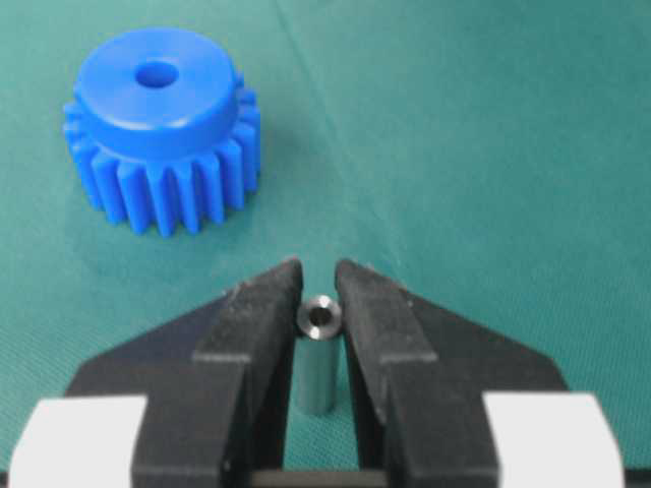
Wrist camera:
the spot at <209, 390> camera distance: 8 cm
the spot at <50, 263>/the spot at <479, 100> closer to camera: the spot at <50, 263>
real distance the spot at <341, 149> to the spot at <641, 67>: 15 cm
